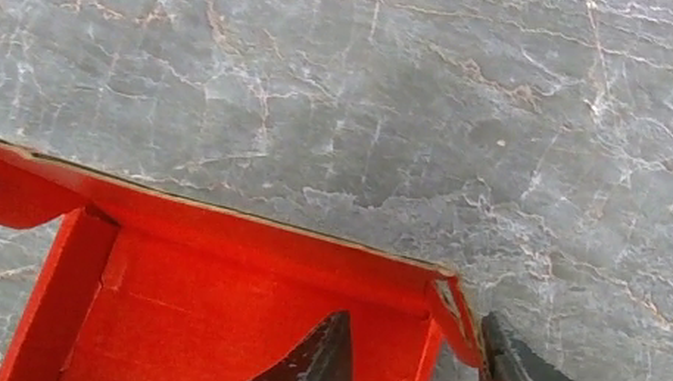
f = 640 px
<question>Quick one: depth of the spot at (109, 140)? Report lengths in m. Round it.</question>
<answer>0.27 metres.</answer>
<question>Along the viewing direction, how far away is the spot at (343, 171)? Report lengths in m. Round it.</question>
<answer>0.25 metres.</answer>
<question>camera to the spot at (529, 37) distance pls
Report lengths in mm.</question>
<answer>250 millimetres.</answer>
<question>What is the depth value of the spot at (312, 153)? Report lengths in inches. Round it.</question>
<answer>10 inches.</answer>
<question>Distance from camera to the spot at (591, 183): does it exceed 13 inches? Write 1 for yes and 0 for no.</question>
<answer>0</answer>
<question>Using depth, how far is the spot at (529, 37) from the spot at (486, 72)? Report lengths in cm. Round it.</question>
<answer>2 centimetres.</answer>
